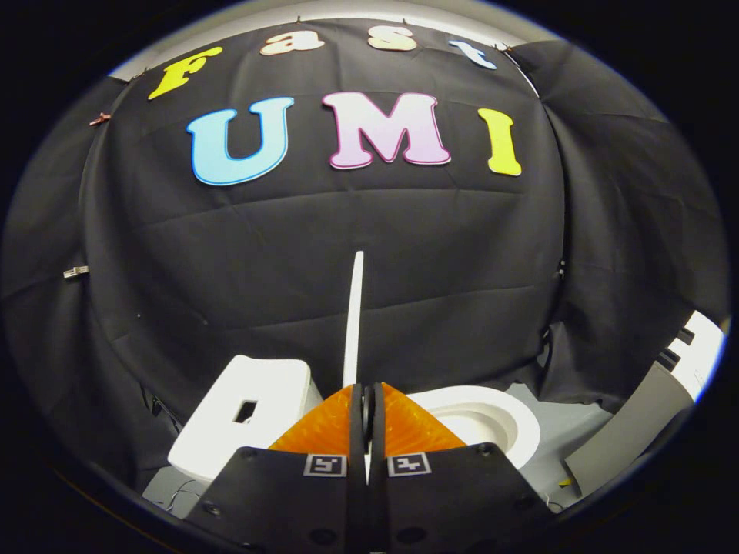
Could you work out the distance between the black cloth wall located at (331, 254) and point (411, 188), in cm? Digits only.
31.6

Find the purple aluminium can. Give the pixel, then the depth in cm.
Not found

